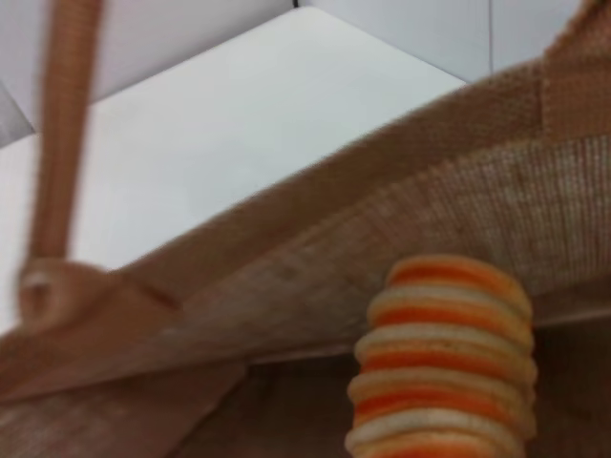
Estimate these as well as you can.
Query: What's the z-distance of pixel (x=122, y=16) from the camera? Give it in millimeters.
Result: The estimated depth of pixel (x=122, y=16) from the camera is 690 mm.
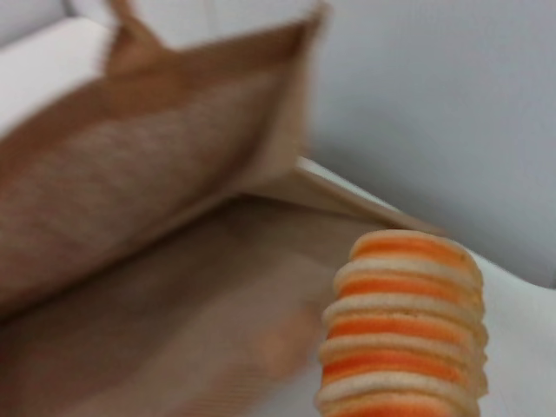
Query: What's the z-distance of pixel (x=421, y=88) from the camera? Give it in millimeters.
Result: The estimated depth of pixel (x=421, y=88) from the camera is 391 mm.
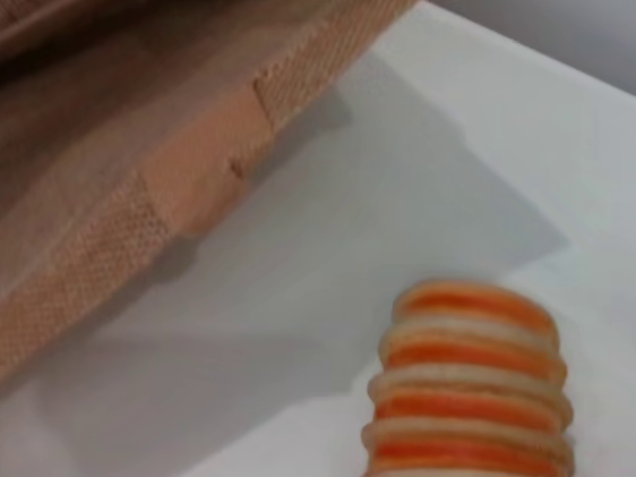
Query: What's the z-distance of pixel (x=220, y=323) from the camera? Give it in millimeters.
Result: The estimated depth of pixel (x=220, y=323) from the camera is 236 mm.
